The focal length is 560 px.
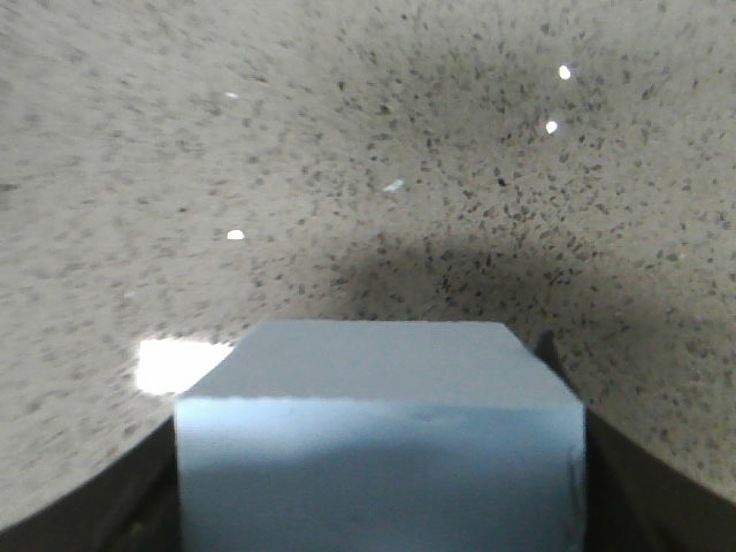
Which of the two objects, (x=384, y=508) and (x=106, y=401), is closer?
(x=384, y=508)

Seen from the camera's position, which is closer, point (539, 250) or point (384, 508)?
point (384, 508)

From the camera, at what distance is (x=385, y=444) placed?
80mm

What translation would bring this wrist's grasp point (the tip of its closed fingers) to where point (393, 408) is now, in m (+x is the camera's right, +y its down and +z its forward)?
(0.001, -0.011, -0.037)

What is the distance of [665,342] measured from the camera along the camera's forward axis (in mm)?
179

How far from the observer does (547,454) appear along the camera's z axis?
8.0cm

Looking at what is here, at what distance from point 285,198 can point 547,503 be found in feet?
0.42

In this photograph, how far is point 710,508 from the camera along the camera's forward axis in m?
0.07

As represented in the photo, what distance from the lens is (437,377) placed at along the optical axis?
0.09m

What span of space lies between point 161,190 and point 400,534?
0.14m

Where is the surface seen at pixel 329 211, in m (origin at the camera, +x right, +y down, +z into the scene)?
(-0.011, -0.017, 0.183)

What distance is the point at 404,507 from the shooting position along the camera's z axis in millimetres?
81

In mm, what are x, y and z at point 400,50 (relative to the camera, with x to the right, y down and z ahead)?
(12, -68, 183)

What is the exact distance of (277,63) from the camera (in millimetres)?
185

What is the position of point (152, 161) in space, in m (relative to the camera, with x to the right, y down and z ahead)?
(-0.070, -0.033, 0.187)

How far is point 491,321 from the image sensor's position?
181 millimetres

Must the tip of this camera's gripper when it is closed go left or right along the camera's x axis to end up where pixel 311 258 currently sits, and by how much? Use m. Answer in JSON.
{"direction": "left", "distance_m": 0.020}

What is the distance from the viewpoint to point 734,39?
0.18m

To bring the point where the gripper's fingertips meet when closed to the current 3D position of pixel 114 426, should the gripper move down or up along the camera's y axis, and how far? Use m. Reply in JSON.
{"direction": "down", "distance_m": 0.021}

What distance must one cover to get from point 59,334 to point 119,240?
36mm

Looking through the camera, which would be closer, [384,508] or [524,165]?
[384,508]

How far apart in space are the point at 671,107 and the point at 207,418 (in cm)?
16.9

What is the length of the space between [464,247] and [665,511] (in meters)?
0.12

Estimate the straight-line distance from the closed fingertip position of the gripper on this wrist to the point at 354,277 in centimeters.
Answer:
7.2

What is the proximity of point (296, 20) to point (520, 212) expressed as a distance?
95 millimetres
